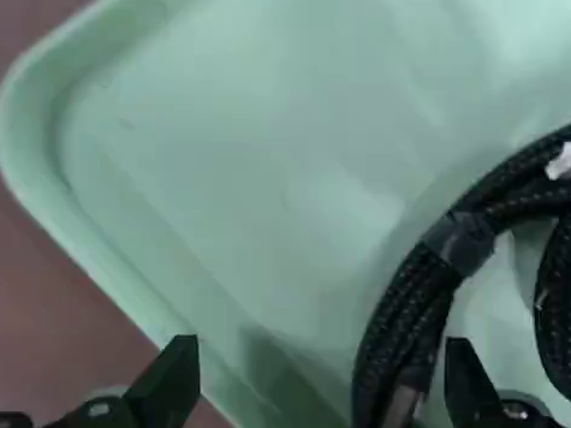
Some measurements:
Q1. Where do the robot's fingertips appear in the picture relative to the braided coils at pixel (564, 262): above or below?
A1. below

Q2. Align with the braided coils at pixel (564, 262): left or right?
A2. right

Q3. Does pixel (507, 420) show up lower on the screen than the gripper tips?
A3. yes

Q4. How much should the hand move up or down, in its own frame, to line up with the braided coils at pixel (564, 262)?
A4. up 1.1 inches

